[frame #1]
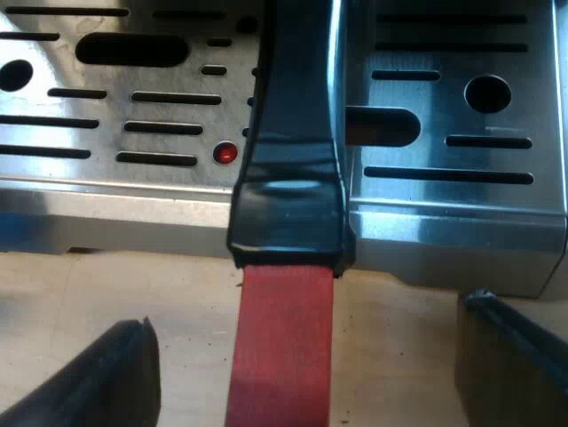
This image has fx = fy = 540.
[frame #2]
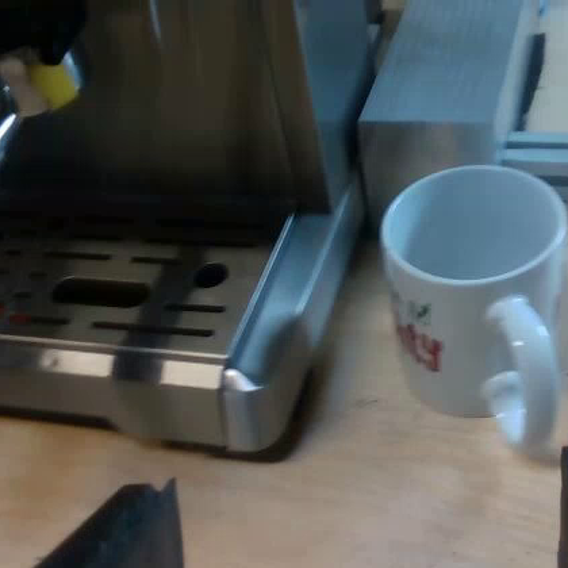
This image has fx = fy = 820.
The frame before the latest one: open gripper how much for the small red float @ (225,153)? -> Looks like 11 millimeters.
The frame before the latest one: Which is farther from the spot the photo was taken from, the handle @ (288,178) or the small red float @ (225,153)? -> The small red float is further.
